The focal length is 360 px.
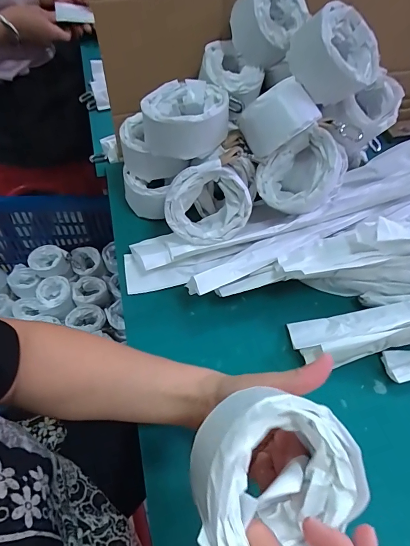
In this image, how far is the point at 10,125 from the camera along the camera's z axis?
2.594ft

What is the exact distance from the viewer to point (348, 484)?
0.21m

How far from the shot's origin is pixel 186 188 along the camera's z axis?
1.363 feet

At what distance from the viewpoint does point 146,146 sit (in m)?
0.43

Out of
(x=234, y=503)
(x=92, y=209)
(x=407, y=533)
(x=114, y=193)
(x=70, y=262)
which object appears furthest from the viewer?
(x=70, y=262)

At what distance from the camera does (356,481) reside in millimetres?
212

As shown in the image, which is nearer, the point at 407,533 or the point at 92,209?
the point at 407,533

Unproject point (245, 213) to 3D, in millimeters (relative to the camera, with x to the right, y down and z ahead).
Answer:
(47, -70, 437)

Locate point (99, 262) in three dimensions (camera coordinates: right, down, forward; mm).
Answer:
(-315, -31, 1060)

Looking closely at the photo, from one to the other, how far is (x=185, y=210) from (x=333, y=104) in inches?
9.03

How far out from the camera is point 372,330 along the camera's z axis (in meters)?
0.41

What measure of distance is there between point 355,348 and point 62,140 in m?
0.79

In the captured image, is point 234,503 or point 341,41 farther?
point 341,41

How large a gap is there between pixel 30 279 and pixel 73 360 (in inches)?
35.48

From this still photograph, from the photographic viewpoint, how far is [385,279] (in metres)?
0.44

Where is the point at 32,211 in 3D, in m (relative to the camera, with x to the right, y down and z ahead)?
(-0.473, -0.168, 0.971)

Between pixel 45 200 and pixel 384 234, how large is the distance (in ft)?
2.75

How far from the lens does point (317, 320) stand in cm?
44.3

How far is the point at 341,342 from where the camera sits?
15.75 inches

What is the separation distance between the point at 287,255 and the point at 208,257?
9.8 cm

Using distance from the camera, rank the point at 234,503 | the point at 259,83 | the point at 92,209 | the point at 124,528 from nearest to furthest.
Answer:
the point at 234,503 → the point at 124,528 → the point at 259,83 → the point at 92,209

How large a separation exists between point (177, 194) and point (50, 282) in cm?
76.8
